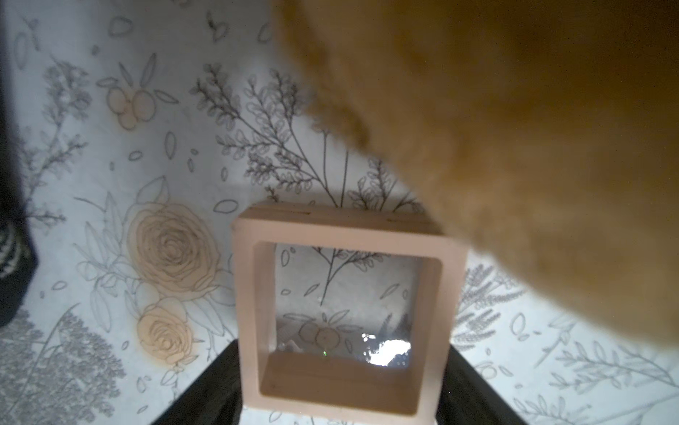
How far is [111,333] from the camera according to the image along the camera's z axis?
0.371ft

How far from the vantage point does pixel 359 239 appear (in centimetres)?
7.1

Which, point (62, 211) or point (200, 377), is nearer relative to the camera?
point (200, 377)

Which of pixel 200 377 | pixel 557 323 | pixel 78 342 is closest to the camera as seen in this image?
pixel 200 377

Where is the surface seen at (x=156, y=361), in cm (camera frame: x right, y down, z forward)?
(-8.7, 6.6, 11.5)

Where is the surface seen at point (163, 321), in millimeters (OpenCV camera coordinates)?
(-79, 45, 109)

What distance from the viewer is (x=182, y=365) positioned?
115 millimetres

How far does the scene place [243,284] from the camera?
3.09 inches

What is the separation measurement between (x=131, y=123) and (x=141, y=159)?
1.2 centimetres

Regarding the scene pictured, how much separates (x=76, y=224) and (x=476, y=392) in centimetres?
15.6

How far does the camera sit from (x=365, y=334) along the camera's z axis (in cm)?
10.2

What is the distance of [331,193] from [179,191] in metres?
0.058

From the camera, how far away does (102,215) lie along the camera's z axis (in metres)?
0.098

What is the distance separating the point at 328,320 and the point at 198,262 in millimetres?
58

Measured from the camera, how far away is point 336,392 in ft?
0.300

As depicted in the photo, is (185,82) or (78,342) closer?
(185,82)

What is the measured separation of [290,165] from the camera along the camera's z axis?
8.7cm

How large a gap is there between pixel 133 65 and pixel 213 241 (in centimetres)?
6.2

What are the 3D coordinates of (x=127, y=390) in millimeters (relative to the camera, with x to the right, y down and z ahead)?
(-106, 83, 122)

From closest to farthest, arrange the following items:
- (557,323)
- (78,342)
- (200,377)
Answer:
(200,377)
(557,323)
(78,342)

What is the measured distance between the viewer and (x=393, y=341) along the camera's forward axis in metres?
0.102

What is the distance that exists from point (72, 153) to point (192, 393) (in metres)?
0.095
